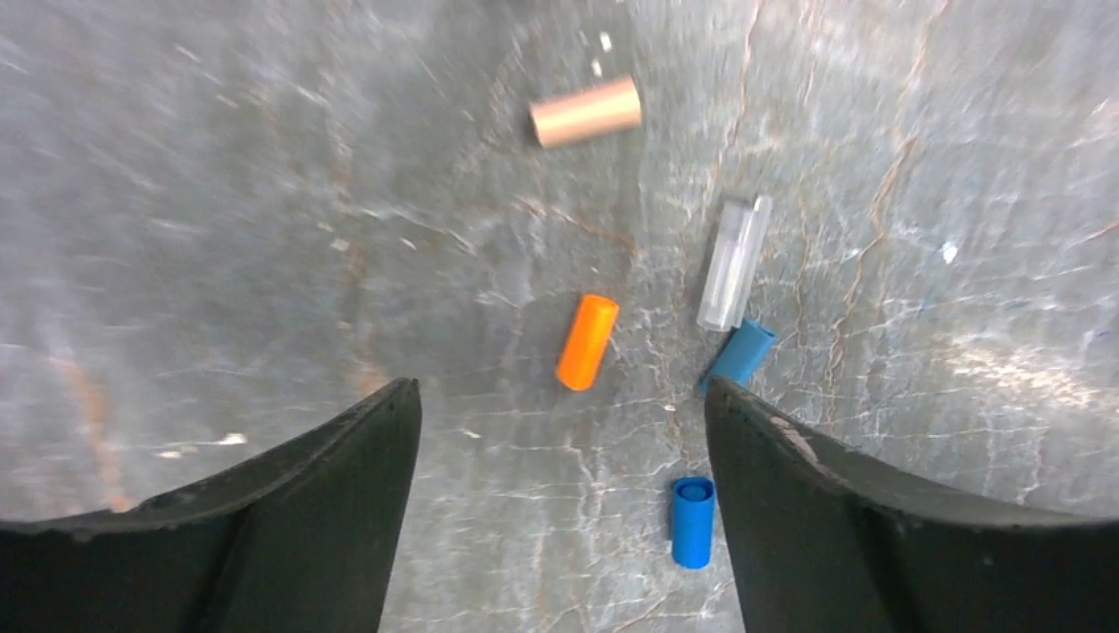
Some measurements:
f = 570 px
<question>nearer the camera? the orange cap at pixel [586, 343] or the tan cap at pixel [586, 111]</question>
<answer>Pretty sure it's the tan cap.</answer>
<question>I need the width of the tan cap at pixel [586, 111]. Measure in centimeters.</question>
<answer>roughly 1.3 centimetres</answer>
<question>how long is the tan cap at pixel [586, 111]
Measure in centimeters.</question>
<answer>Maybe 3.2 centimetres.</answer>
